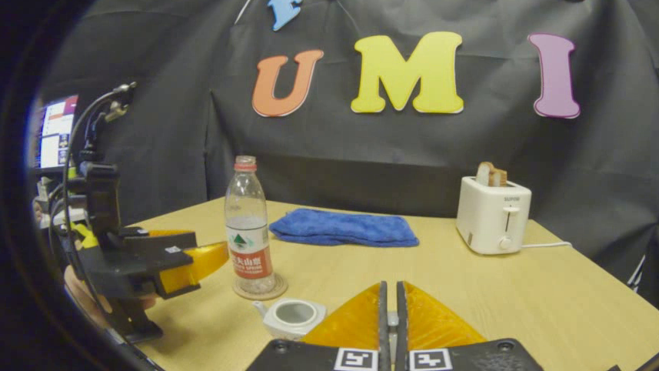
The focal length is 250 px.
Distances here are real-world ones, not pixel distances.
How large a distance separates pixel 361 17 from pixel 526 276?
1.04m

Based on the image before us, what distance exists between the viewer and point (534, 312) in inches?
8.19

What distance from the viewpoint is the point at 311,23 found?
0.85 metres

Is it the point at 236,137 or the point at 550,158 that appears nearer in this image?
the point at 550,158

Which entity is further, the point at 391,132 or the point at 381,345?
the point at 391,132

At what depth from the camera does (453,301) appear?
295 millimetres

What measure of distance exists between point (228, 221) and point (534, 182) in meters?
0.73

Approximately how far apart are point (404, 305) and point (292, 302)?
0.533ft

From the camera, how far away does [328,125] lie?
0.80 metres

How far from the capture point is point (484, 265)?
377mm

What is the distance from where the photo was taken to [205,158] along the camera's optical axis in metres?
1.01

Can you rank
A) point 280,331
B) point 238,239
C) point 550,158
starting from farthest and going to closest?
point 550,158 → point 238,239 → point 280,331

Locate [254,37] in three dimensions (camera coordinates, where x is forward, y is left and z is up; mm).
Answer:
(979, 427, 789)

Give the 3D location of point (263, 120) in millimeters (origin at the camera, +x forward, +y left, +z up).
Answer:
(927, 270, 279)

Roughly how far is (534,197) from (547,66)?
1.432 feet

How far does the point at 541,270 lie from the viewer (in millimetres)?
306

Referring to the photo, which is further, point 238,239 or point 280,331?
point 238,239

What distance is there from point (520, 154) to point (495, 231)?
30.4 cm

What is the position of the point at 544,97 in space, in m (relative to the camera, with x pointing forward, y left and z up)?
(0.425, -0.543, 0.264)

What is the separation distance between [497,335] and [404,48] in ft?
2.80

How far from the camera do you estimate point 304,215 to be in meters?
0.68

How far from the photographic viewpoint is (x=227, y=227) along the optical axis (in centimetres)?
31.4

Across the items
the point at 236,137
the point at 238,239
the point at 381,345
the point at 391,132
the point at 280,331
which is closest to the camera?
the point at 381,345
